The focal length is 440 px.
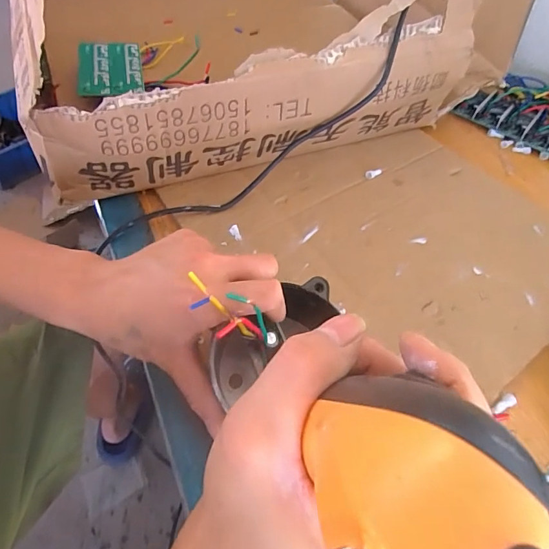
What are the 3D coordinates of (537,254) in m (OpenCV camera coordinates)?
(0.263, -0.026, 0.457)

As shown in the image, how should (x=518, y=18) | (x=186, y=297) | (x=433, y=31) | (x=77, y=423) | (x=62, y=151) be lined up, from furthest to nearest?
(x=77, y=423) > (x=518, y=18) > (x=433, y=31) > (x=62, y=151) > (x=186, y=297)

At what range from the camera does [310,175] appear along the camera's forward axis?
1.573 feet

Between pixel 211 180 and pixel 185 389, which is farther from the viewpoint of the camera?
pixel 211 180

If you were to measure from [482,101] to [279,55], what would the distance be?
34.2cm

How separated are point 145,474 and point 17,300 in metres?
0.820

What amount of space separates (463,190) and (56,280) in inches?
16.81

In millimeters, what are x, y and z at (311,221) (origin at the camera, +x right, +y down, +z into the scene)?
(36, -58, 442)

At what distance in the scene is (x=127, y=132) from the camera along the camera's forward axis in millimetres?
357

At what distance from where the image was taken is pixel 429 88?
462mm

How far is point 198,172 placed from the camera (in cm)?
44.3

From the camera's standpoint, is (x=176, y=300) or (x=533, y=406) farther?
(x=533, y=406)

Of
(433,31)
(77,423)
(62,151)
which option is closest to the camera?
(62,151)

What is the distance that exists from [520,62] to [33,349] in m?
0.801

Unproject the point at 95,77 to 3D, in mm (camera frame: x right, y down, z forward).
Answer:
(-186, -205, 414)

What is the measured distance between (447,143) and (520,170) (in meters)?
0.093

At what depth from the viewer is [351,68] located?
402 mm

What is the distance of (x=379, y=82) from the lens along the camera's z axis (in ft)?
1.374

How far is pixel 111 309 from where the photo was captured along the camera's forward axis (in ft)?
0.917

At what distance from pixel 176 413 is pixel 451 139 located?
0.457 metres

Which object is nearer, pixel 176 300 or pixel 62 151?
pixel 176 300

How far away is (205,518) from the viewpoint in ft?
0.620

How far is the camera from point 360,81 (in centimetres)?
41.2
